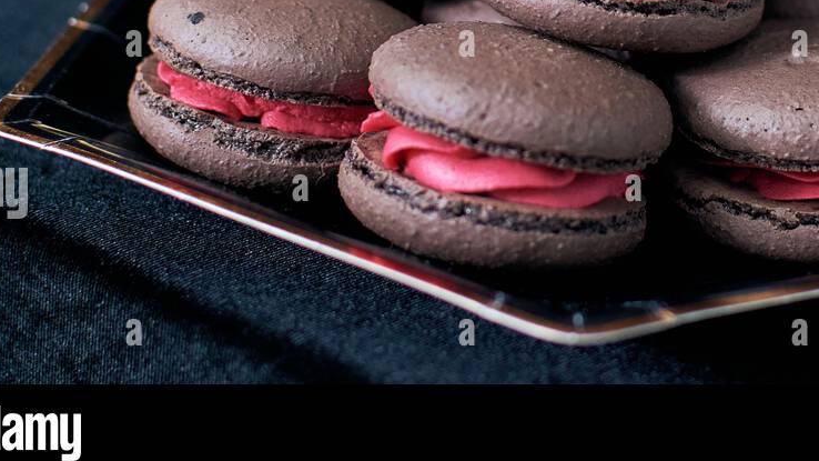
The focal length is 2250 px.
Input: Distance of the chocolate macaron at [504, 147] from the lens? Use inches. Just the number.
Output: 13.0
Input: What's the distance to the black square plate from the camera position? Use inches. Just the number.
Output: 13.5
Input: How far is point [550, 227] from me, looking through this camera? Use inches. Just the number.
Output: 13.0
